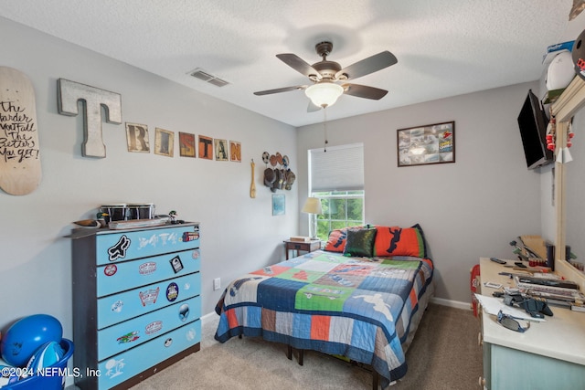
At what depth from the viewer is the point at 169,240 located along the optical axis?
2.23 meters

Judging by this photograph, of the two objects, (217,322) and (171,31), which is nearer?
(171,31)

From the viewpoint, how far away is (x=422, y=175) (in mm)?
3496

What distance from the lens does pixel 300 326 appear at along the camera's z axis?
2.07 m

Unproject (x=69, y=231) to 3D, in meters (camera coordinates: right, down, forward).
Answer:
(-1.64, 0.27, 2.02)

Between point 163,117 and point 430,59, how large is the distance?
2481mm

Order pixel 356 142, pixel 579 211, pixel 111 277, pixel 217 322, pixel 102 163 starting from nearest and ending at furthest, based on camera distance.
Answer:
pixel 579 211
pixel 111 277
pixel 102 163
pixel 217 322
pixel 356 142

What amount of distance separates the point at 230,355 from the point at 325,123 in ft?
10.9

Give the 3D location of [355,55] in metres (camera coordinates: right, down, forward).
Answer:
(0.51, -1.15, 2.26)

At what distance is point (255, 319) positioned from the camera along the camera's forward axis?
2287mm

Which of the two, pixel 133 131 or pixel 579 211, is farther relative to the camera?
pixel 133 131

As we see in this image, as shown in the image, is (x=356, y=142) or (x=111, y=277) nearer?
(x=111, y=277)

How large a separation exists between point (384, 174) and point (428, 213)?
74cm

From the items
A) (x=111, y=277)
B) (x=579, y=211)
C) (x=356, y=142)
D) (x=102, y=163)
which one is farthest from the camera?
(x=356, y=142)

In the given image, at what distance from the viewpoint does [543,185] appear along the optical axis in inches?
108

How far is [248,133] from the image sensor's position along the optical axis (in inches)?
143

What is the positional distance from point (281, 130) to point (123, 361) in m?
3.32

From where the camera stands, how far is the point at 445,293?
10.9ft

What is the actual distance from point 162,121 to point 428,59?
8.13 feet

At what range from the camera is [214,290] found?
311cm

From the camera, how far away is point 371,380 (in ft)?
6.53

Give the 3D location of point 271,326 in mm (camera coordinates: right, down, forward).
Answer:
(-172, 1054, 2201)

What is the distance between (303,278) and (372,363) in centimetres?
93
